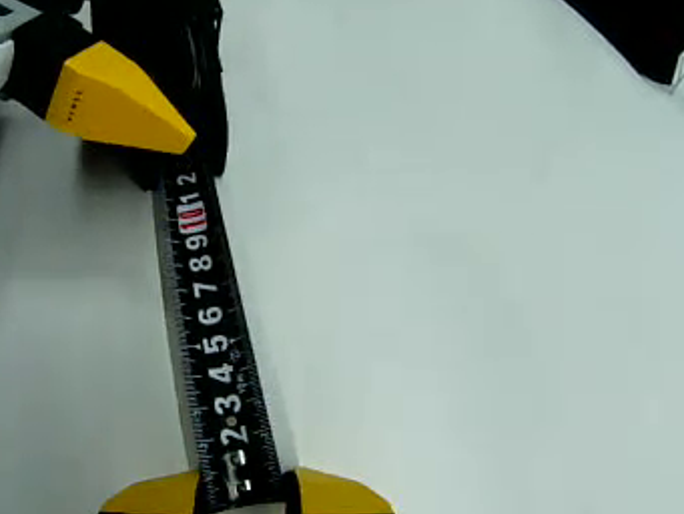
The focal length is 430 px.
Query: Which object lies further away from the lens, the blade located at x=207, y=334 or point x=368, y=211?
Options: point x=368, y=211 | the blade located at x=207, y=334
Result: point x=368, y=211
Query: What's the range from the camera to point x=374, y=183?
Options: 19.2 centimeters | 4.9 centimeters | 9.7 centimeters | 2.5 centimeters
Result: 19.2 centimeters
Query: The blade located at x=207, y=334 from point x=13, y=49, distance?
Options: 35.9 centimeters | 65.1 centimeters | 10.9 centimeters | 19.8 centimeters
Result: 10.9 centimeters
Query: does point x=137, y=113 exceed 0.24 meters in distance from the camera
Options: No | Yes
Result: No
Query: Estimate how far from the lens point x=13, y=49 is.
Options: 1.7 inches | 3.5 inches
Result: 3.5 inches
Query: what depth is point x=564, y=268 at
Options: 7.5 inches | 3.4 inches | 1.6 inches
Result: 7.5 inches
